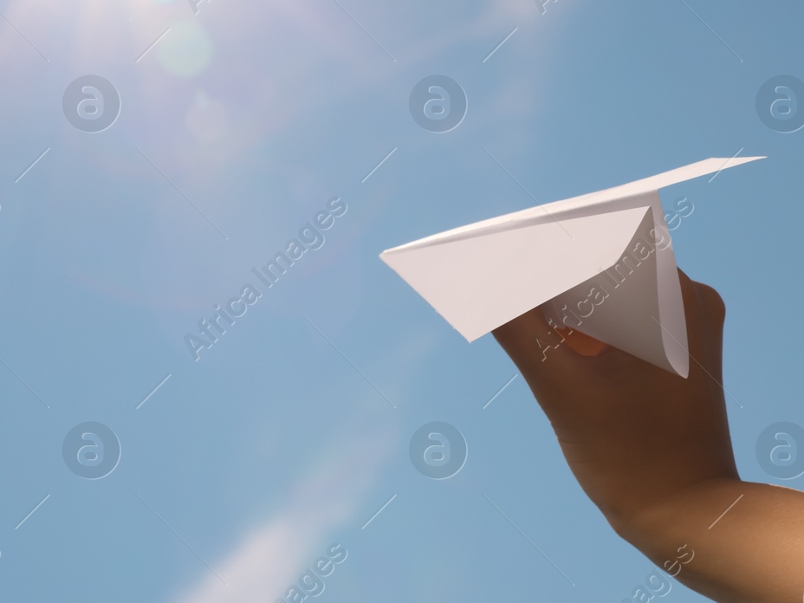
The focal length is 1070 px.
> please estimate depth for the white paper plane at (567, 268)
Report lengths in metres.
0.573 metres
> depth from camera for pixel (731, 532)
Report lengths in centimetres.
50.8 centimetres
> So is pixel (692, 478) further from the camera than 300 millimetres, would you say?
yes
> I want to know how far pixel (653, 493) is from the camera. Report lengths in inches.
22.2 inches
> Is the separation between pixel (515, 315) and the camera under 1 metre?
yes
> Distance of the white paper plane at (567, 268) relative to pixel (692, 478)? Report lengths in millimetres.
128 millimetres
